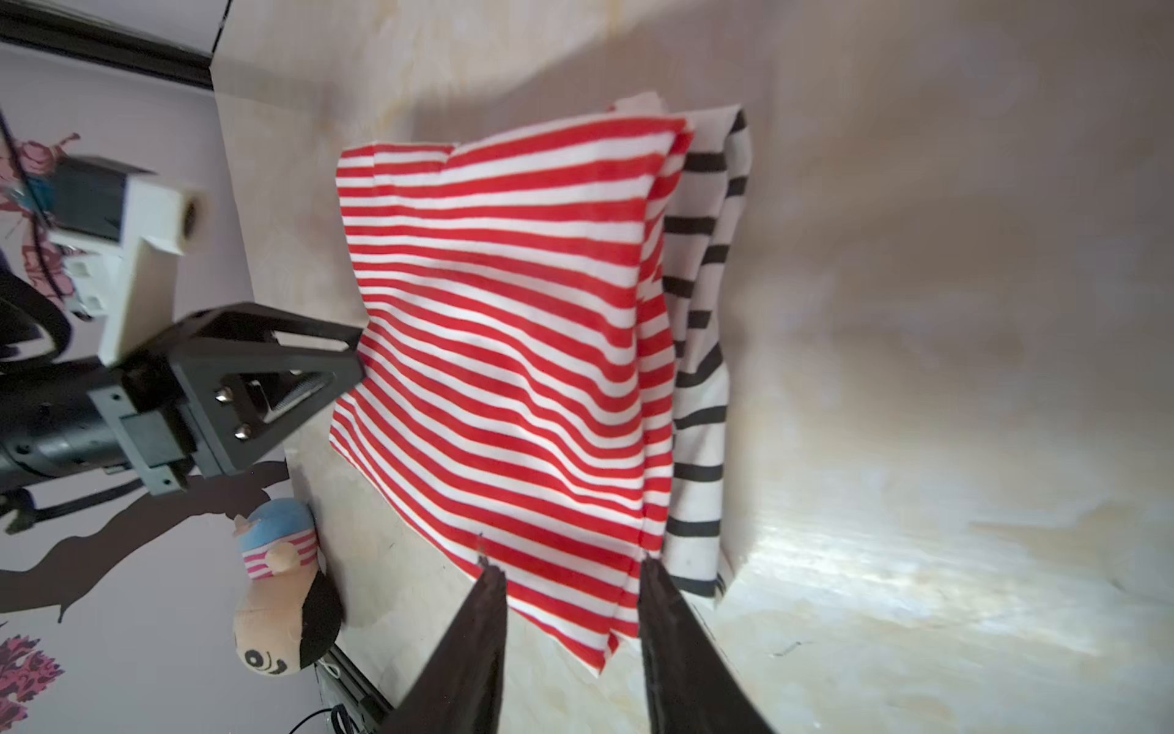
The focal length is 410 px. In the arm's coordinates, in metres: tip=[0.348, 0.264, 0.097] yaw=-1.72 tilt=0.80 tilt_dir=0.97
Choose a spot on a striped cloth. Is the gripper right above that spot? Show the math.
Striped cloth: pixel (503, 424)
Spot straight below the gripper: (693, 486)
Gap right in the image ≈ -0.077 m
Gap up in the image ≈ 0.009 m
Image right, in the arm's axes = (cos(yaw), sin(yaw)) = (cos(-1.72), sin(-1.72)) = (-0.149, -0.989)
Image up, in the arm's axes = (-sin(yaw), cos(yaw)) = (0.989, -0.149)
Move = gap right · image right + gap up · image up = -0.077 · (-0.149, -0.989) + 0.009 · (0.989, -0.149) = (0.020, 0.075) m
Target = tip + move = (0.348, 0.264) + (0.020, 0.075) = (0.368, 0.339) m
Length of the move = √(0.020² + 0.075²) = 0.078 m
Lined up (within 0.02 m)? 0.078 ≥ 0.02, so no
